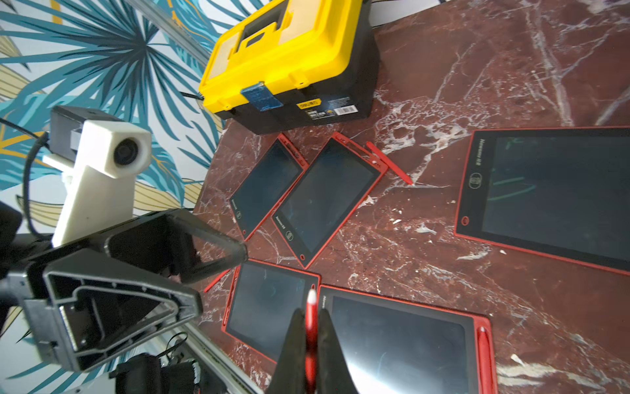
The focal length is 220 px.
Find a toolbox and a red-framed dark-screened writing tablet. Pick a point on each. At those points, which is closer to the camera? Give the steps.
Toolbox: at (292, 73), depth ≈ 34.1 cm
Red-framed dark-screened writing tablet: at (270, 289), depth ≈ 42.7 cm
Depths: 34.1 < 42.7
Closer: toolbox
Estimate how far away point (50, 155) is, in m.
0.143
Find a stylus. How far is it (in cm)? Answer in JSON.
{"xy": [375, 149], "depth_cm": 39.2}
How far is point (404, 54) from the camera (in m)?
0.422
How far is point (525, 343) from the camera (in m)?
0.227
